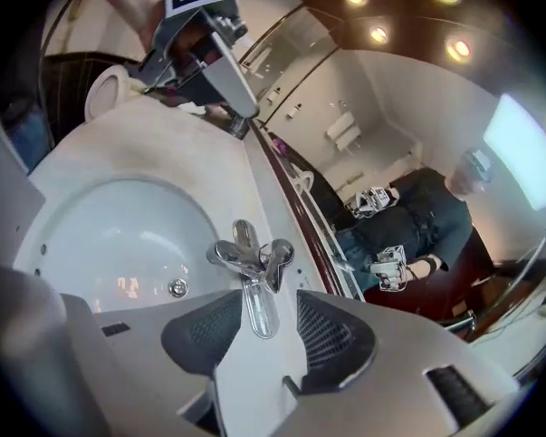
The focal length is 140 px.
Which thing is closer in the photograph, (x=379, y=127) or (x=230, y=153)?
(x=230, y=153)

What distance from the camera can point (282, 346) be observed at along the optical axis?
0.212 m

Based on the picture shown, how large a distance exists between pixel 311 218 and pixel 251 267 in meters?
0.194

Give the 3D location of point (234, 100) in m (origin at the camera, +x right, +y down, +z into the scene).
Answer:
(-0.041, -0.127, 0.118)

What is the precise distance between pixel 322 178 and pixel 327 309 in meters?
2.074

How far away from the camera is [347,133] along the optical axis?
1.374 metres

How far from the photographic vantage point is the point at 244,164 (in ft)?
1.869

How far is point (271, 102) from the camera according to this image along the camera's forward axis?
105.0 cm

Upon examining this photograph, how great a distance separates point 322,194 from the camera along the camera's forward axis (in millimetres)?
1896

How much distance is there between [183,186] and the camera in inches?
11.22

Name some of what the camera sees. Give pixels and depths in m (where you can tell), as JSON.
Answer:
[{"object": "white sink basin", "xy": [106, 230]}, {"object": "faucet", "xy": [249, 254], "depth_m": 0.207}, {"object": "drain", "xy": [177, 286]}]

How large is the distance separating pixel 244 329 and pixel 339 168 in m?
2.027

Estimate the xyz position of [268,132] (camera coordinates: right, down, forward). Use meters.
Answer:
(-0.045, -0.885, 1.286)

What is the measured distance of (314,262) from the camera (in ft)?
0.897

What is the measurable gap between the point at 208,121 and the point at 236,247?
0.765m

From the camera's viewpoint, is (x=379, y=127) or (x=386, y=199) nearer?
(x=386, y=199)

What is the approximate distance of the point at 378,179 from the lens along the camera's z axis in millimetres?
1412

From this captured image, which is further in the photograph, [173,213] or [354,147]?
[354,147]
